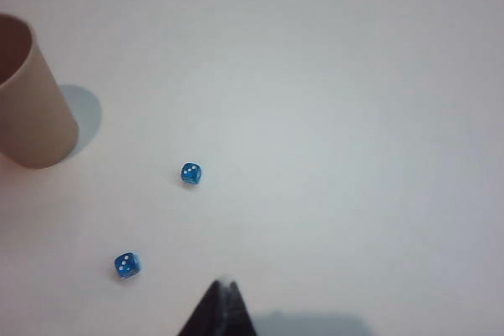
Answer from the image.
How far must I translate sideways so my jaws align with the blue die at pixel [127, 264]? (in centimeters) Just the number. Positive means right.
-8
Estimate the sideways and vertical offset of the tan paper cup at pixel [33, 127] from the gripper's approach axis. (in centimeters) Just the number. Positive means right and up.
-15, -5
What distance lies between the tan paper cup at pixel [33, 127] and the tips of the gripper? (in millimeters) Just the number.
217
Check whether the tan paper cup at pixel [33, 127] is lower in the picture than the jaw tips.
no
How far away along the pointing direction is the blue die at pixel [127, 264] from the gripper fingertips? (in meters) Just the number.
0.10
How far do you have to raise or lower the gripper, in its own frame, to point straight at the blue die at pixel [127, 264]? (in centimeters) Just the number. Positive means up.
-11
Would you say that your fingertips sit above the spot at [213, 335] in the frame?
yes
